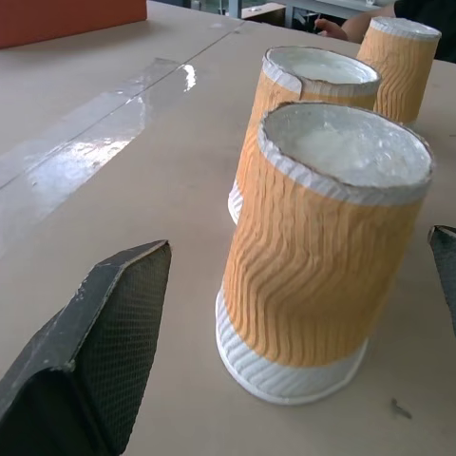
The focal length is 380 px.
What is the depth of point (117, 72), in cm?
33.9
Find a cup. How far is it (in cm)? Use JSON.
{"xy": [337, 184], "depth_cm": 8.9}
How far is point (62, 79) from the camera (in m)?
0.313
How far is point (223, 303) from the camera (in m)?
0.140
